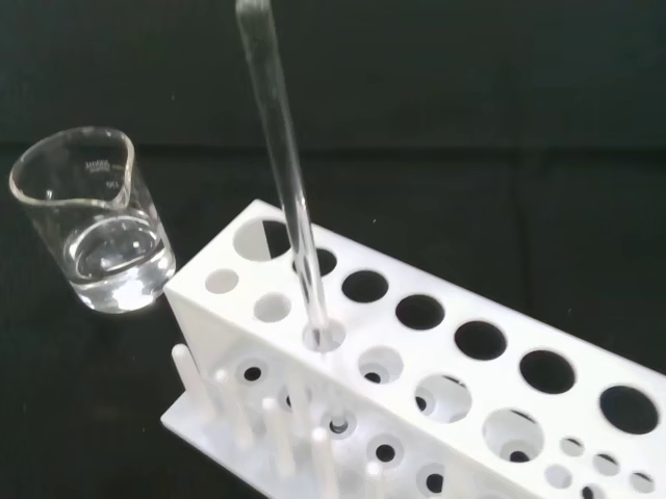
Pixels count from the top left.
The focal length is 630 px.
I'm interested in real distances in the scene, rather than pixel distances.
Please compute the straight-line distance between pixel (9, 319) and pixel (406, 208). 27.0 cm.
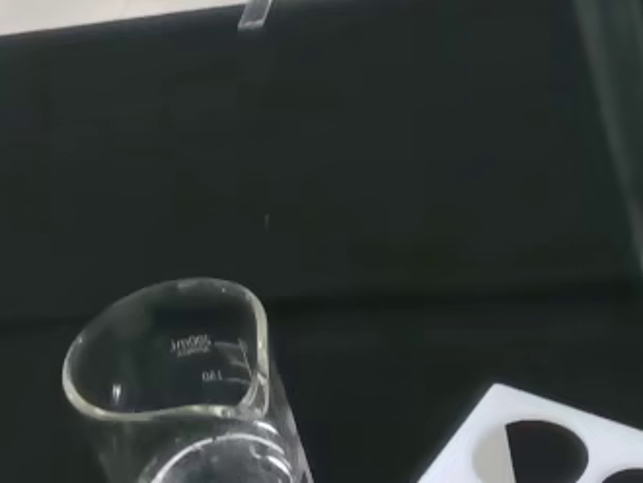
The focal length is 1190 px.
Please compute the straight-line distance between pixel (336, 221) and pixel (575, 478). 27.2 cm.
